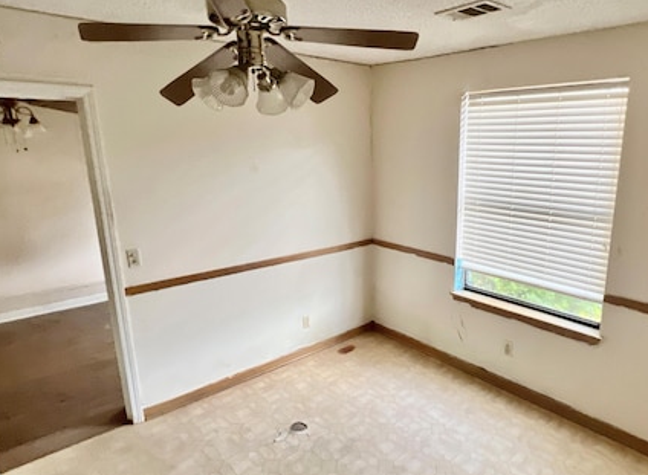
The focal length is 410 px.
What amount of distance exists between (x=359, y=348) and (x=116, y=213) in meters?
2.09

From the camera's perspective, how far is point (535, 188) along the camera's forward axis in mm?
2369

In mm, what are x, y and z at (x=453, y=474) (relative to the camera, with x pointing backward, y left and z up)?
(-2110, -694, -1247)

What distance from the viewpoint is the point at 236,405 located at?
287 cm

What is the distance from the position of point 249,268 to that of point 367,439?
138cm

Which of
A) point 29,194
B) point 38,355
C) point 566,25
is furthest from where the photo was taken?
point 29,194

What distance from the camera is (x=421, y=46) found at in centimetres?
251

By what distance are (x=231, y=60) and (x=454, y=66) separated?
5.70 feet

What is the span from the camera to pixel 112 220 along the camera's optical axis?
2.50 metres

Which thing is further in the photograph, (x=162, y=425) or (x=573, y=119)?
(x=162, y=425)

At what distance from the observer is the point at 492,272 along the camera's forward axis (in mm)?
2735

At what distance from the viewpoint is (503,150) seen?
8.25 feet

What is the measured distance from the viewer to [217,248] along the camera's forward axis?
288cm

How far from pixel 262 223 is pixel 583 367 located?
7.58ft

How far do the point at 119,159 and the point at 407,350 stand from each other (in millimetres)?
2497

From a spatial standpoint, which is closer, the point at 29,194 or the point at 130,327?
the point at 130,327

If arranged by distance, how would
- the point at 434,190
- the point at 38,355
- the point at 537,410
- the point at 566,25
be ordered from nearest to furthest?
the point at 566,25, the point at 537,410, the point at 434,190, the point at 38,355

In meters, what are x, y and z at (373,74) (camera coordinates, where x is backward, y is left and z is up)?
(-3.31, -0.43, 1.37)

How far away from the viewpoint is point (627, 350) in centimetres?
206

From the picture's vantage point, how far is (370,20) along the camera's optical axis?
1.99 meters

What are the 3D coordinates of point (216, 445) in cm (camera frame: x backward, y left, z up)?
(-251, 59, -119)

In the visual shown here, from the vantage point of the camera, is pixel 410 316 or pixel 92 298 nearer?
pixel 410 316

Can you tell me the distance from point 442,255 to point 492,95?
1.22 m
